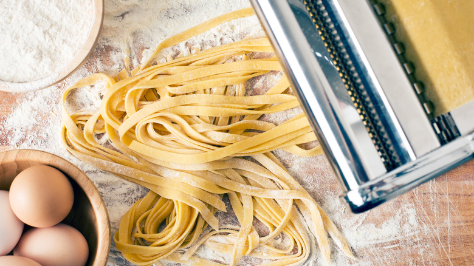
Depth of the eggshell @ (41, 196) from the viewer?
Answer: 0.324 m
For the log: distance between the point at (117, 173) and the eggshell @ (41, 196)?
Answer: 0.087 m
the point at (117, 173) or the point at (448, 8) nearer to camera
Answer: the point at (448, 8)
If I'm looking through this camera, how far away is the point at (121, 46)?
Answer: 0.413 m
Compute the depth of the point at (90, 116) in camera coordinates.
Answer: 0.410 m
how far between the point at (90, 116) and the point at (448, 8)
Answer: 0.299 m
